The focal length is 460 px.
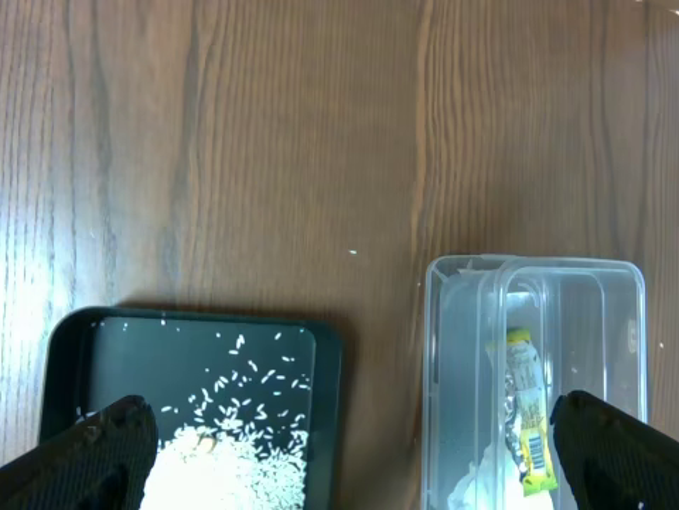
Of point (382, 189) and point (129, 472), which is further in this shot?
point (382, 189)

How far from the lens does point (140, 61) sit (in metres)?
0.34

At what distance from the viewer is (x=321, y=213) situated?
37.9cm

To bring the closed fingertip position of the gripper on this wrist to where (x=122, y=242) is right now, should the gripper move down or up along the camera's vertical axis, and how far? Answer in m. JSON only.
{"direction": "up", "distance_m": 0.043}

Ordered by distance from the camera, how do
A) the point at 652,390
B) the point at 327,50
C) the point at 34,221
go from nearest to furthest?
the point at 34,221 → the point at 327,50 → the point at 652,390

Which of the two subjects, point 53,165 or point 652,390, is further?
point 652,390

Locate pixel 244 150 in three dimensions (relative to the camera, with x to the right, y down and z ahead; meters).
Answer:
(-0.075, -0.082, 0.363)

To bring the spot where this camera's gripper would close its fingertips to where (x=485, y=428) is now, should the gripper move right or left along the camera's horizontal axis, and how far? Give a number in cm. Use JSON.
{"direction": "right", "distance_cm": 10.8}

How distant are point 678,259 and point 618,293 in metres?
0.21

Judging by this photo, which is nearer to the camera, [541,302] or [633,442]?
[633,442]

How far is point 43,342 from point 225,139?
19.3 centimetres

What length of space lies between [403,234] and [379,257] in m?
0.03

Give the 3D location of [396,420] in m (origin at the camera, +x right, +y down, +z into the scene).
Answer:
(0.049, 0.141, 0.391)

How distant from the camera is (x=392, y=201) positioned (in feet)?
1.30

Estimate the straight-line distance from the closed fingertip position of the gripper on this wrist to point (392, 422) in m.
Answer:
0.32

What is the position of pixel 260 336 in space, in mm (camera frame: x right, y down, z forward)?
(-61, 63, 360)

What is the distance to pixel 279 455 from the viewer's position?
36.2cm

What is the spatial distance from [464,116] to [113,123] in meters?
0.29

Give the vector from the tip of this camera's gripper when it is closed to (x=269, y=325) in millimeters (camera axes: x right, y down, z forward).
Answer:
(-56, 21, 267)

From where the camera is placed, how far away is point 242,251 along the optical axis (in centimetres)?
36.0

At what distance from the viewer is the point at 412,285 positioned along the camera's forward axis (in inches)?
15.74

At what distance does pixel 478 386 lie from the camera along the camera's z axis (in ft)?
1.11

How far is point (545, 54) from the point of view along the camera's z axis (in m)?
0.45

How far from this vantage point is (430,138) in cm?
41.0

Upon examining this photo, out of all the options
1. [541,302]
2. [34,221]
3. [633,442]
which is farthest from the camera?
[541,302]

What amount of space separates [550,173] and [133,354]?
405 millimetres

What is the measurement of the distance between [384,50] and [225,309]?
0.848 feet
